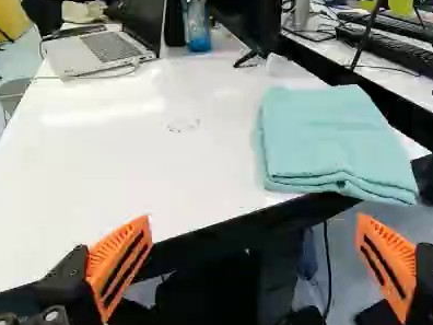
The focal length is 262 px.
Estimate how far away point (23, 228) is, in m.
0.27
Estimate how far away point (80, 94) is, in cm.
51.6
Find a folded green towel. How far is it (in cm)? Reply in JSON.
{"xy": [333, 138], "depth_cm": 38.2}
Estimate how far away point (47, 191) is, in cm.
31.3
